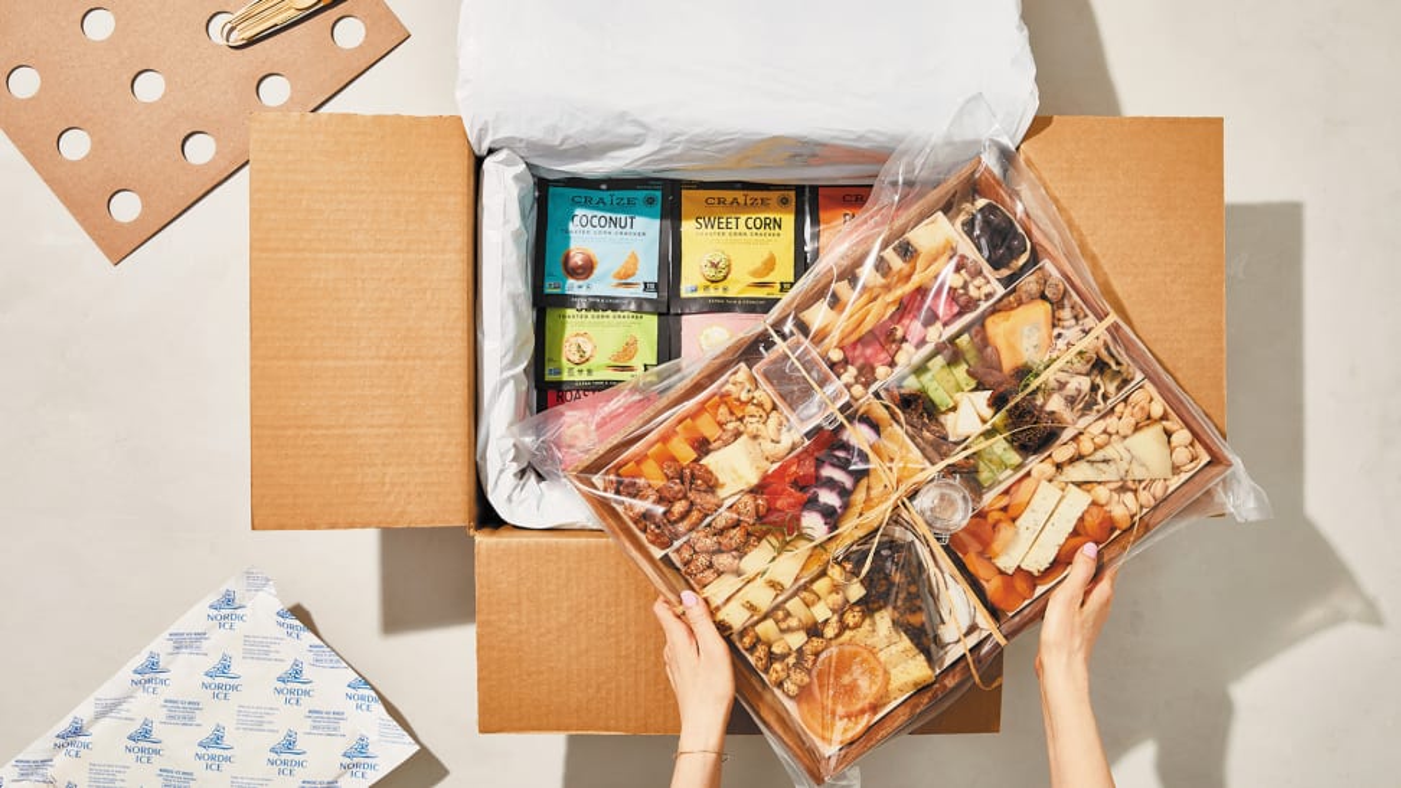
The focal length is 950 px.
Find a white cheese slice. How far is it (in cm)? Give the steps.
Pixel: (1126, 458)
Edges: (1057, 477), (1171, 448)
Apparent size = sqrt((1171 - 1057)^2 + (477 - 448)^2) = 118 px
Actual size: about 10.0 cm
Depth = focal length * actual size / apparent size = 950 * 10.0 / 118 = 80.5 cm
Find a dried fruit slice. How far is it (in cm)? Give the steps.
Pixel: (843, 693)
Edges: (819, 738), (868, 647)
Apparent size = sqrt((868 - 819)^2 + (738 - 647)^2) = 103 px
Actual size: about 9.0 cm
Depth = focal length * actual size / apparent size = 950 * 9.0 / 103 = 83.0 cm
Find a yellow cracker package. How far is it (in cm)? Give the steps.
Pixel: (737, 247)
Edges: (673, 311), (796, 187)
Apparent size = sqrt((796 - 673)^2 + (311 - 187)^2) = 175 px
Actual size: about 18.1 cm
Depth = focal length * actual size / apparent size = 950 * 18.1 / 175 = 98.3 cm
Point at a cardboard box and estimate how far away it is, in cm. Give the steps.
Pixel: (415, 375)
Edges: (257, 425), (1222, 281)
Apparent size = sqrt((1222 - 257)^2 + (425 - 281)^2) = 976 px
Actual size: about 87.5 cm
Depth = focal length * actual size / apparent size = 950 * 87.5 / 976 = 85.2 cm
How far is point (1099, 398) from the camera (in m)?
0.813
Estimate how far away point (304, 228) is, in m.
0.835
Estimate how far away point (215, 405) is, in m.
1.094
